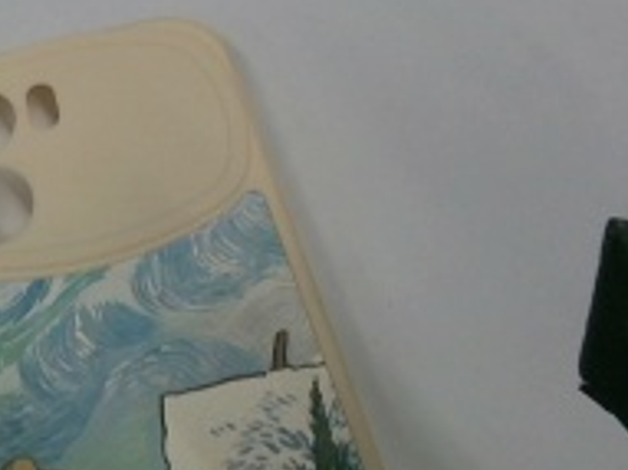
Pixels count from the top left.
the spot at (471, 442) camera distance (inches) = 6.3
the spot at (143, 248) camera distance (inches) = 6.1
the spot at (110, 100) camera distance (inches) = 6.8
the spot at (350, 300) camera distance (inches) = 6.5
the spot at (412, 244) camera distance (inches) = 6.8
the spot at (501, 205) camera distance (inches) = 7.1
